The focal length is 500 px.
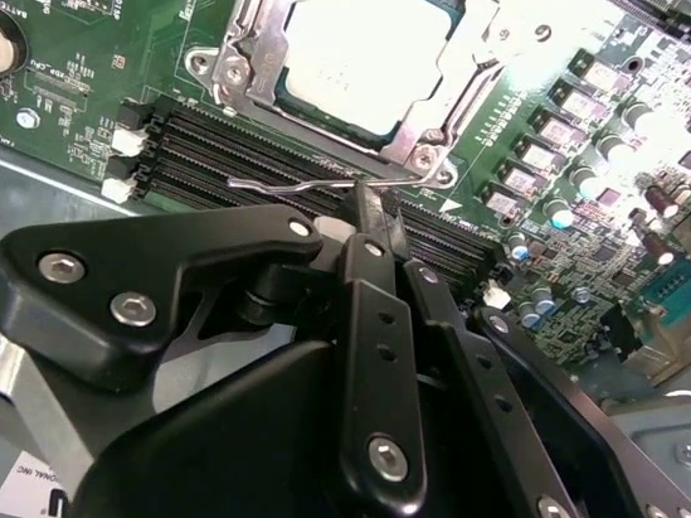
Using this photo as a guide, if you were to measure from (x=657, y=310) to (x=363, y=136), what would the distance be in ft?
0.48

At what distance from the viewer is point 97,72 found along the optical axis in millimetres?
165

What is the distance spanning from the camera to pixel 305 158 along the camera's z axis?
18.1cm

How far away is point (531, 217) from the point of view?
0.635 feet

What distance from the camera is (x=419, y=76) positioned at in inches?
6.12

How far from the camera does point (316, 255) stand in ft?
0.37

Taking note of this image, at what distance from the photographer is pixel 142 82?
0.17 meters

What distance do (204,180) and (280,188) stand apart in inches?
1.11

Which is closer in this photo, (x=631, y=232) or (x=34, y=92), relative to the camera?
(x=34, y=92)

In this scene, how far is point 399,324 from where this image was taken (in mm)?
92

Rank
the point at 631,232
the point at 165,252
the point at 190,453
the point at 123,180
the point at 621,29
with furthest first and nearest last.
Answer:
the point at 631,232 > the point at 123,180 > the point at 621,29 > the point at 165,252 > the point at 190,453

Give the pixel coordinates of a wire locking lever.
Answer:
[283, 188]

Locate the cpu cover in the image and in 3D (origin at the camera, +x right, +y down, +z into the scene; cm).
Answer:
(258, 59), at (-2.7, -6.2, 15.3)

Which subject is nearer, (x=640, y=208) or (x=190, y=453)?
(x=190, y=453)

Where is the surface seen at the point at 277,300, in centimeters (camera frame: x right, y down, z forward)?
(-1.5, 0.9, 10.8)

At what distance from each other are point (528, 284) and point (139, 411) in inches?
7.09

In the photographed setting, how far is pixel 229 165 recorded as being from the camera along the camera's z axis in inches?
7.13

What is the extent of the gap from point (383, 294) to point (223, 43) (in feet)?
0.34

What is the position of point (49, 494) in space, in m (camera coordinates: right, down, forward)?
(-0.069, 0.055, 0.113)
